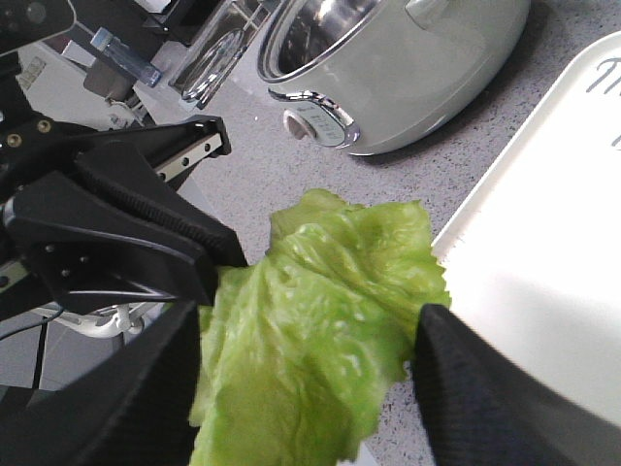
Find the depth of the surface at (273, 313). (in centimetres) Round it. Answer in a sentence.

The distance between the lens and the surface at (273, 313) is 13 centimetres.

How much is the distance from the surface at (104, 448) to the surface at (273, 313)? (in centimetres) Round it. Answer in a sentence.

The surface at (104, 448) and the surface at (273, 313) sit about 7 centimetres from each other.

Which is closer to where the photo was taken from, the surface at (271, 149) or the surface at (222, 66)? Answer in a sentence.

Of the two, the surface at (271, 149) and the surface at (222, 66), the one nearest the camera is the surface at (271, 149).

